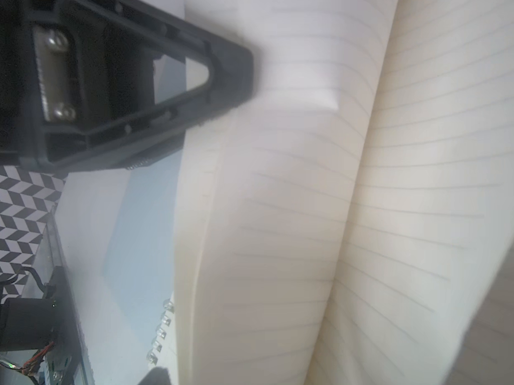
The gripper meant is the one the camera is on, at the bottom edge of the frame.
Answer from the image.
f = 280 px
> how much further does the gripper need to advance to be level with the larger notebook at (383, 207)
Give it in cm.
3.3
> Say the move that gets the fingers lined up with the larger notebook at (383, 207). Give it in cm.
right 5.2, up 4.2
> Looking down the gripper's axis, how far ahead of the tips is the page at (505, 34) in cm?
3.7
